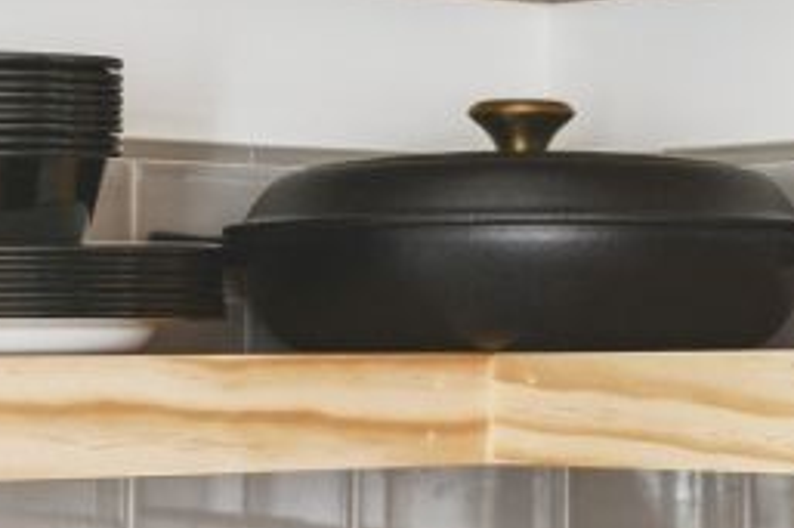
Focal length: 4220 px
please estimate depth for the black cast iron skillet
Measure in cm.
~200 centimetres.
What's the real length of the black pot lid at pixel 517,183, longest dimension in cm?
~25 centimetres.
